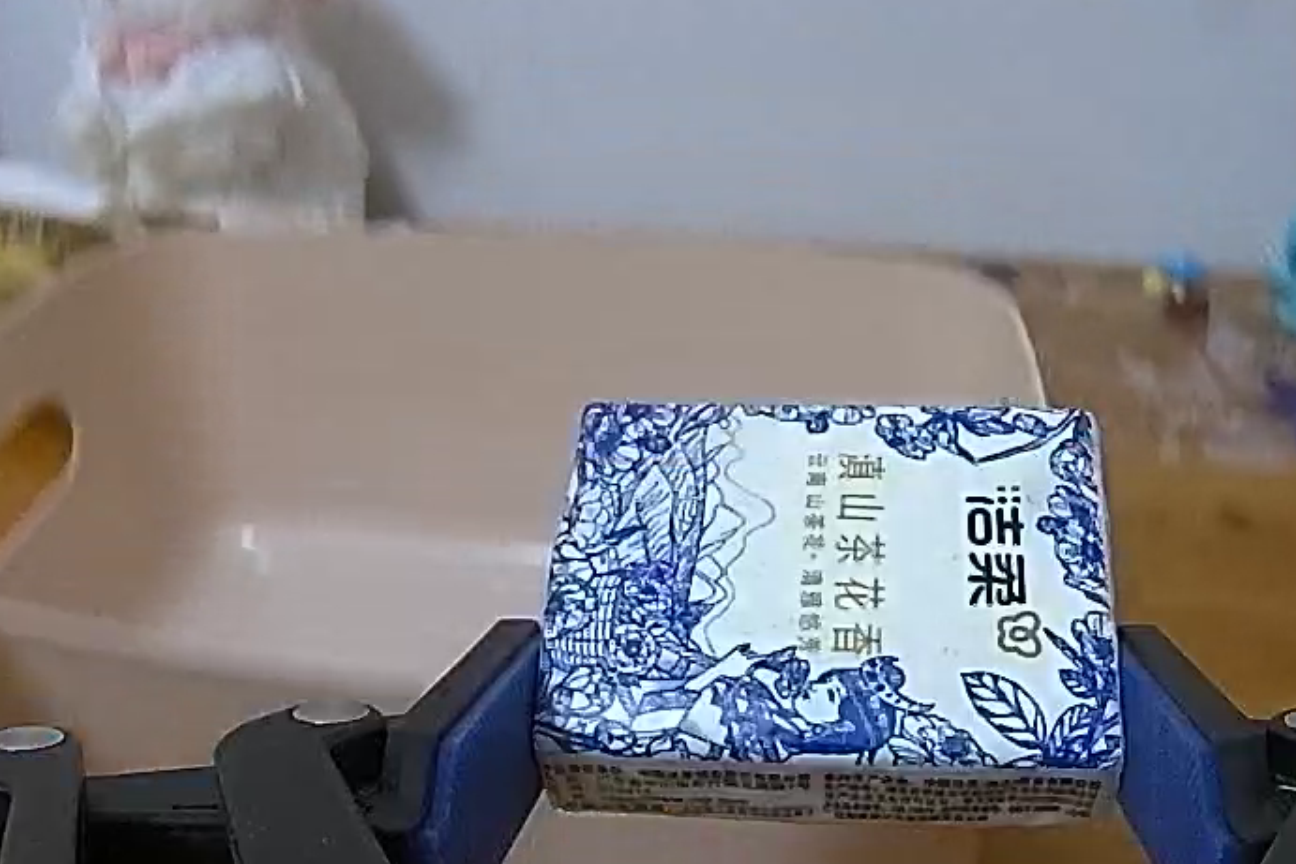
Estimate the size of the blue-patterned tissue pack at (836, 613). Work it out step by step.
Physical span ≈ 5.6 cm
Opposite edges: (544, 611), (1114, 616)
Span in pixels = √((1114 − 544)² + (616 − 611)²) = 570 px
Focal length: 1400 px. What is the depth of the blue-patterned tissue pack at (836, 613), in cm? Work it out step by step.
Distance = focal length × physical span / span in pixels = 1400 × 5.6 / 570 = 13.8 cm
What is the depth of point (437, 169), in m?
0.729
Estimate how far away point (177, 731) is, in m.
0.252
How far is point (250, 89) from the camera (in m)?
0.588
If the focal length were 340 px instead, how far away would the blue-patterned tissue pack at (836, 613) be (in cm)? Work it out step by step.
Distance = focal length × physical span / span in pixels = 340 × 5.6 / 570 = 3.3 cm
